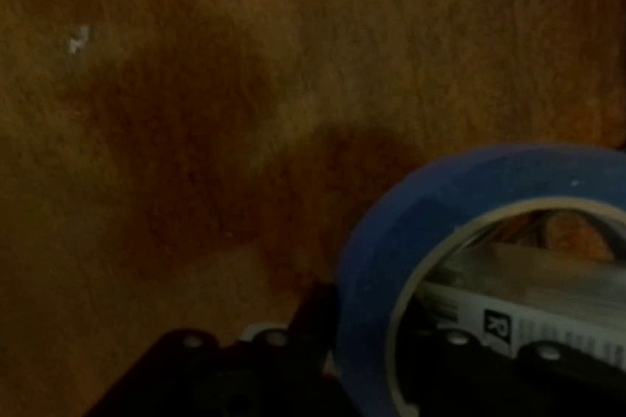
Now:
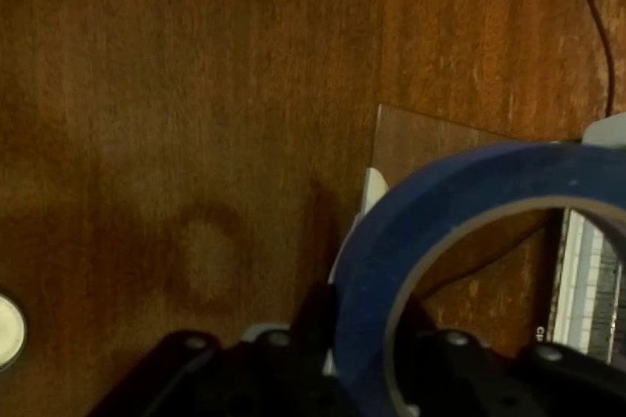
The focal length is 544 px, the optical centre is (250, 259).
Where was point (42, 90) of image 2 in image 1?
out of view
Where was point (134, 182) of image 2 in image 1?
out of view
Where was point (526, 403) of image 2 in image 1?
on the gripper
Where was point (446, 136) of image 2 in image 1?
out of view
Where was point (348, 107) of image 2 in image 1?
out of view
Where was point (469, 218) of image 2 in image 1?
moved
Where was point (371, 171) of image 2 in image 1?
out of view
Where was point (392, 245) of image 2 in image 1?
moved
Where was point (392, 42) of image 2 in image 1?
out of view
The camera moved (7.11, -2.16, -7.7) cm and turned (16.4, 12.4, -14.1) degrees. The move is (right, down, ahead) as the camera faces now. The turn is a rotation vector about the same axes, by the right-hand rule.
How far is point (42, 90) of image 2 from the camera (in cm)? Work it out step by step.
In image 1: out of view, so can't triangulate
Estimated depth ≈ 28.2 cm
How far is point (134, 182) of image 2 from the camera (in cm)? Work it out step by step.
In image 1: out of view, so can't triangulate
Estimated depth ≈ 30.0 cm
